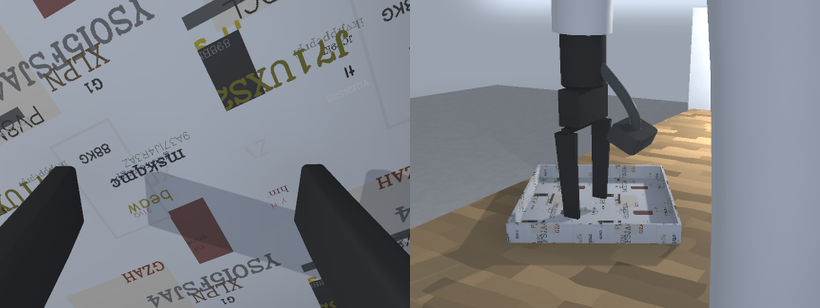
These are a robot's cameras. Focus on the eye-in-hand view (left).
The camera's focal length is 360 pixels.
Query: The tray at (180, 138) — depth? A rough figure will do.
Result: ~5 in
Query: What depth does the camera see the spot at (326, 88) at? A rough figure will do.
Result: ~5 in
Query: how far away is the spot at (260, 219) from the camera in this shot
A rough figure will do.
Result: ~5 in
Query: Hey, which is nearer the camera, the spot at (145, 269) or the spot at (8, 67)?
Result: the spot at (8, 67)
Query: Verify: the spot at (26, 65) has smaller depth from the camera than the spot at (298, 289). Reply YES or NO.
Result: YES
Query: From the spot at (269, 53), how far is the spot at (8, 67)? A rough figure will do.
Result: ~3 in
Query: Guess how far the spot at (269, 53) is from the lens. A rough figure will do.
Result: ~4 in
